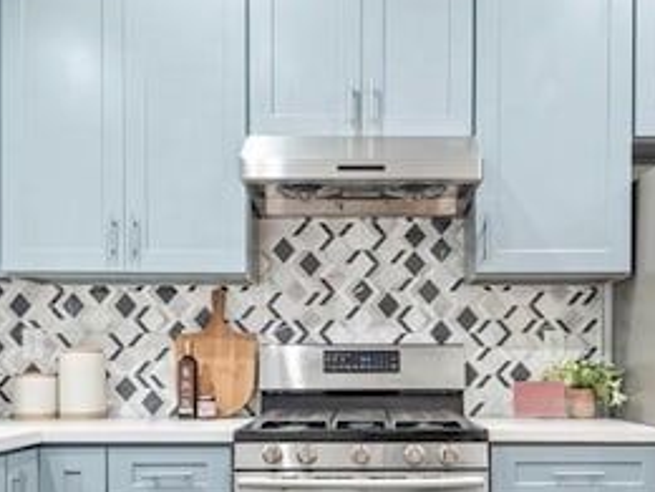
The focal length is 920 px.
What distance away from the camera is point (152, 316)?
11.5ft

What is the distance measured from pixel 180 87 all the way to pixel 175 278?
25.6 inches

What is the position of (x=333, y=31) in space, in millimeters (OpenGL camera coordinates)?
(24, 717, -3238)

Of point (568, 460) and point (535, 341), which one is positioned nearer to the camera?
point (568, 460)

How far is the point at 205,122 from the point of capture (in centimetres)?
322

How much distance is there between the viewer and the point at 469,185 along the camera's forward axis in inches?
125

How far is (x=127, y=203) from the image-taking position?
3204 millimetres

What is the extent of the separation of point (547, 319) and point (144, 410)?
1.56 metres

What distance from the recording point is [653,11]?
3196 mm

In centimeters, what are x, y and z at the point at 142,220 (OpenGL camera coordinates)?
(-63, 8, -319)

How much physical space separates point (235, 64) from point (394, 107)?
556mm

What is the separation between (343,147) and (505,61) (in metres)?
0.65

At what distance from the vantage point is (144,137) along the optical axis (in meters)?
3.22

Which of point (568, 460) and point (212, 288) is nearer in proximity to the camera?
point (568, 460)

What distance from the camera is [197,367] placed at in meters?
3.40

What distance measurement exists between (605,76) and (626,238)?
1.81ft

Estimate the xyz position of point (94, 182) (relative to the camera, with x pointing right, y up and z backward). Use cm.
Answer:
(-79, 21, -322)

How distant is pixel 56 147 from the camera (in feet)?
10.6

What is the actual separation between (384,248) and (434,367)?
1.61 ft

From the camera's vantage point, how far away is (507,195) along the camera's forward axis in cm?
317
